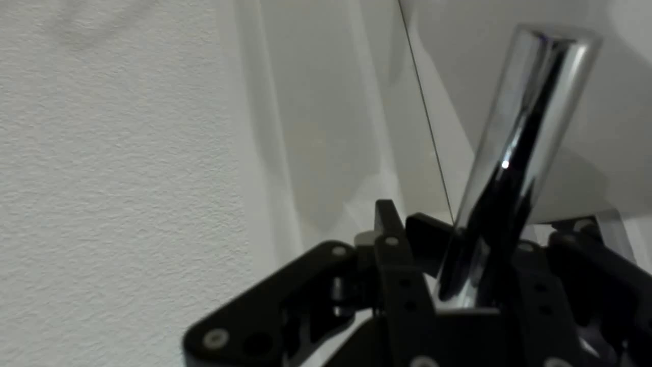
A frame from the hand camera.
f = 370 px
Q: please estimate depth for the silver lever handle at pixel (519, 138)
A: 0.102 m.
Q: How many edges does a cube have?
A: Twelve edges
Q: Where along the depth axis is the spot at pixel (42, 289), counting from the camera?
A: 0.269 m.
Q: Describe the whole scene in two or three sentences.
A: A black mechanical gripper reaches in from the bottom of the view, next to a shiny, silver, rod-shaped piece of metal. Behind them are pale, smooth panels with a thin dark gap running between them. A white, bumpy wall fills the left side.
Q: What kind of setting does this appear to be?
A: It appears to be indoors, beside a white wall with pale trim.
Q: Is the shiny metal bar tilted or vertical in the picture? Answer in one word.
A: Tilted
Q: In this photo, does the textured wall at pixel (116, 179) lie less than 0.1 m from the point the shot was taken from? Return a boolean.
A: False
